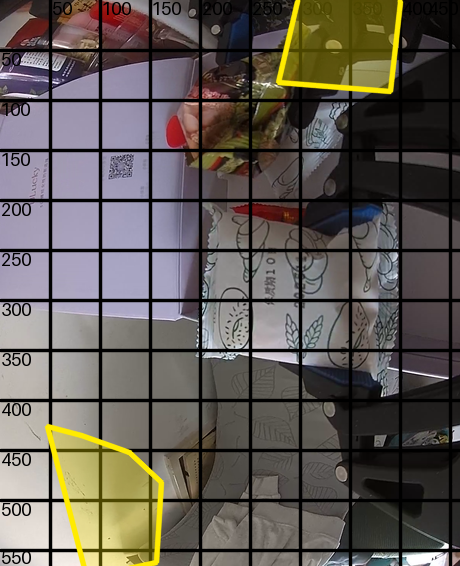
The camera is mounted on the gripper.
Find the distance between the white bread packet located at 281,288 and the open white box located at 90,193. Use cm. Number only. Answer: 15.3
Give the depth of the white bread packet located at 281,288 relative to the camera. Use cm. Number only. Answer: 8.3
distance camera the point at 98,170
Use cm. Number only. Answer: 14.1
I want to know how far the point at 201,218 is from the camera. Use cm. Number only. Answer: 17.0
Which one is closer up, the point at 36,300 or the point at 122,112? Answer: point at 122,112
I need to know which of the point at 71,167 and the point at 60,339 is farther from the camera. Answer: point at 60,339
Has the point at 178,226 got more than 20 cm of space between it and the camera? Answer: No.
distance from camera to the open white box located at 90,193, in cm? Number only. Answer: 14.4
